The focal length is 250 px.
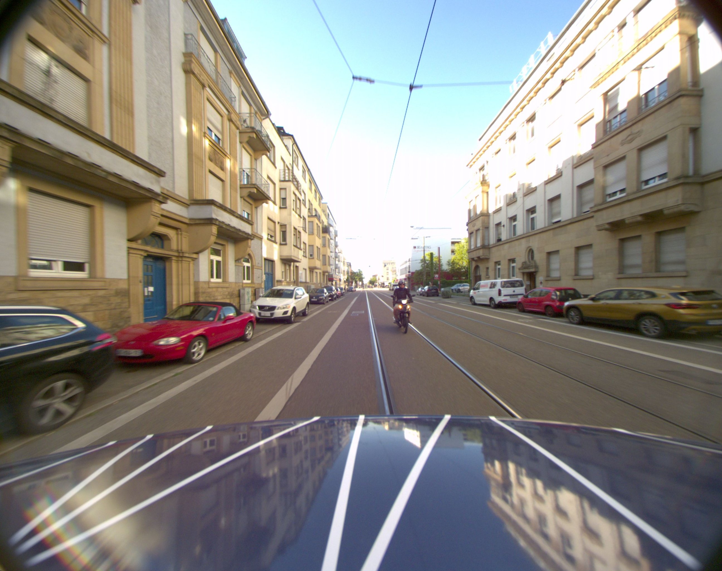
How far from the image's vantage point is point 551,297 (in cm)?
1229

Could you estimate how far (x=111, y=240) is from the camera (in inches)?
284

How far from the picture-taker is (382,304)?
69.8 ft

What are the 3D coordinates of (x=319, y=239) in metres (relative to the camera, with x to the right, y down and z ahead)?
(-6.03, -6.82, 35.51)

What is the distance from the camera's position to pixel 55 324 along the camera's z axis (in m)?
3.18

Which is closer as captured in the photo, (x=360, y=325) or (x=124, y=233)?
(x=124, y=233)

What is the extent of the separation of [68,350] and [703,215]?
698 inches

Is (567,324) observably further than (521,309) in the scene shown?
No

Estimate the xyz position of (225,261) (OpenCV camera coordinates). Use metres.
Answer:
(-7.11, -1.37, 13.15)

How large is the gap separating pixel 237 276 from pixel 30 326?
40.6 ft

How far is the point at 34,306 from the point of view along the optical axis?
550 cm

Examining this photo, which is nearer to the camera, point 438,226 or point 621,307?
point 621,307

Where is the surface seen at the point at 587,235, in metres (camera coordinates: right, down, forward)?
(12.67, -2.94, 14.25)

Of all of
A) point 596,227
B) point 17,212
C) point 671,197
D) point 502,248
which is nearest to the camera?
point 17,212

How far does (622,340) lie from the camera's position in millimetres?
7935

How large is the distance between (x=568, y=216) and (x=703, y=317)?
35.3 feet

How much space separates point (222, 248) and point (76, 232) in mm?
5236

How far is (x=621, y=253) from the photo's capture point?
12.5 meters

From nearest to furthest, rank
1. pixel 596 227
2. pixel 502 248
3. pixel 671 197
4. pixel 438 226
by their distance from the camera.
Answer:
pixel 671 197
pixel 596 227
pixel 502 248
pixel 438 226

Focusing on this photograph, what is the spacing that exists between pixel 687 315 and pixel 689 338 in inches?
68.1

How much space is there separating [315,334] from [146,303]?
6.28 metres

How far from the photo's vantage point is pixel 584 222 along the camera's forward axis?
14476 mm

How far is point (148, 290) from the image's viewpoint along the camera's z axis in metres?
9.40
